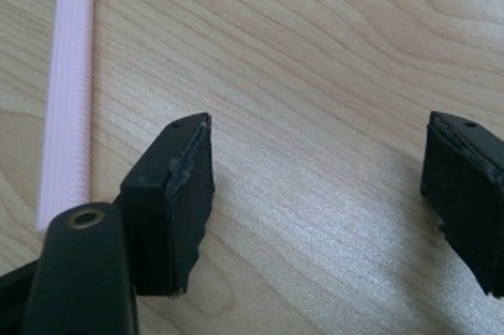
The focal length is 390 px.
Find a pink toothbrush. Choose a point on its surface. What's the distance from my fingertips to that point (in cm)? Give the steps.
Where the fingertips would meet: at (315, 142), depth ≈ 11.2 cm
Pink toothbrush: at (65, 176), depth ≈ 10.9 cm
Forward = object depth - fingertip depth = 10.9 - 11.2 = -0.3 cm
Right of the fingertips ≈ -7.0 cm
Down from the fingertips ≈ 0.9 cm
Straight-line distance = √(forward² + right² + down²) = √((-0.3)² + (-7.0)² + 0.9²) = 7.1 cm
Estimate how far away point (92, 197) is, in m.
0.110
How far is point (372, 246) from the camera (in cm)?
10.3
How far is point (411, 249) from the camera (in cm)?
10.2
